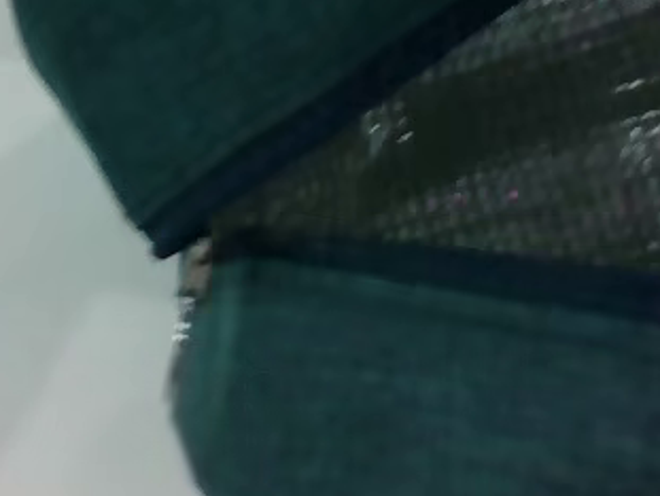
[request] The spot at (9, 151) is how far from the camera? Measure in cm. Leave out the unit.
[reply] 45.3
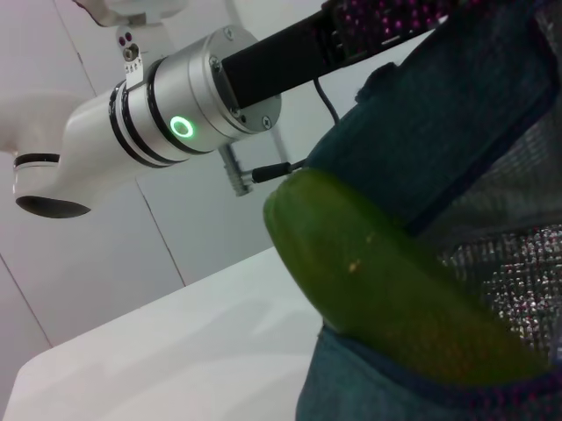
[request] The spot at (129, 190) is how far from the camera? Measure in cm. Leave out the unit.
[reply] 133.3
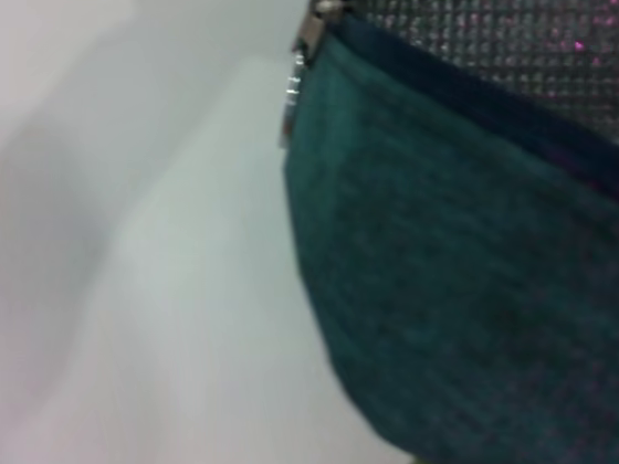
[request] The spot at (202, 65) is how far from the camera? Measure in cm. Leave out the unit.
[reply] 30.0
